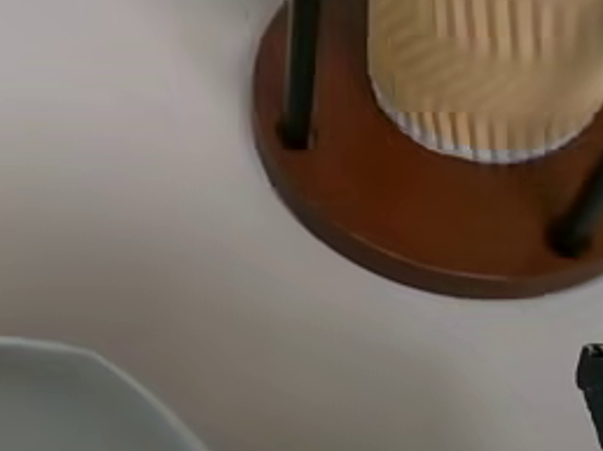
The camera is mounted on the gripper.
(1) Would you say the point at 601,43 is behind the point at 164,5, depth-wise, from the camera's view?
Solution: No
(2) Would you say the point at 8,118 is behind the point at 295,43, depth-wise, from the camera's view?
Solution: Yes
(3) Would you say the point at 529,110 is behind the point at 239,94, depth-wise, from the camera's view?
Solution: No
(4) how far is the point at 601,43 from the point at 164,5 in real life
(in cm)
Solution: From the point at 164,5 to the point at 601,43 it is 11.7 centimeters.
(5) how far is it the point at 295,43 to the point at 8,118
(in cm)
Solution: The point at 295,43 and the point at 8,118 are 8.3 centimeters apart.
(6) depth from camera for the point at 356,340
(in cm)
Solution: The distance from the camera to the point at 356,340 is 20.5 centimeters.
